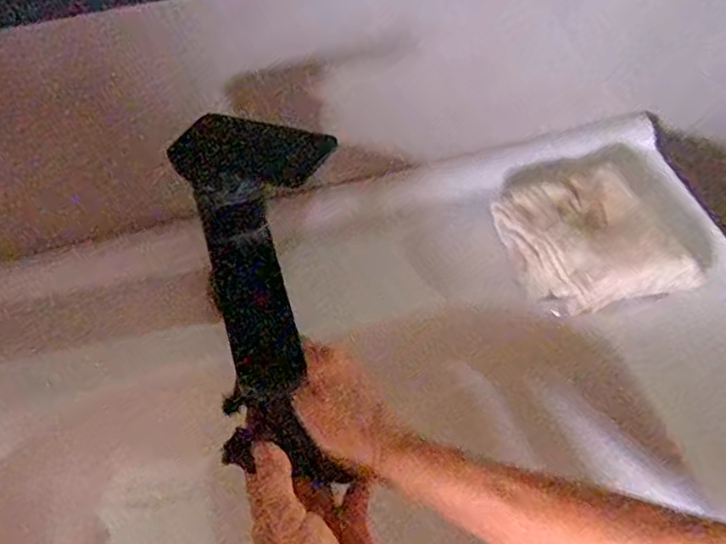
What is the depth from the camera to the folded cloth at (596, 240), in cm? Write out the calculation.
Edges: (526, 294), (694, 254)
True span across the line of sight ≈ 14.2 cm
Apparent span = √((694 − 526)² + (294 − 254)²) = 173 px
Focal length ≈ 610 px
Depth = focal length × true span / apparent span = 610 × 14.2 / 173 = 50.1 cm
